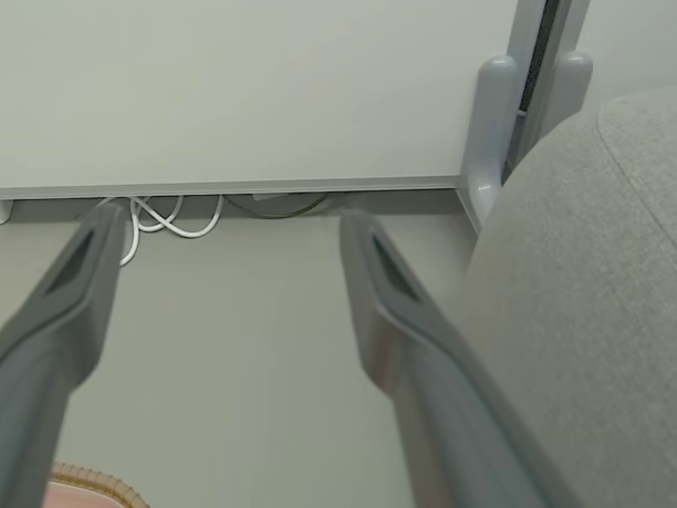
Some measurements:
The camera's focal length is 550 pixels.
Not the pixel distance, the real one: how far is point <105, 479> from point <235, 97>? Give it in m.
The distance is about 0.436m.

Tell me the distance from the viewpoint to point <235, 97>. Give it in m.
It's 0.621m away.

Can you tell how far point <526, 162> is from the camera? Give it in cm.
About 40.1cm.

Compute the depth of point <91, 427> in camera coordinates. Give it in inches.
21.0in.

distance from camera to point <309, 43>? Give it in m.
0.585m or so.

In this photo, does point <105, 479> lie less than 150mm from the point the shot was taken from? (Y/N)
N

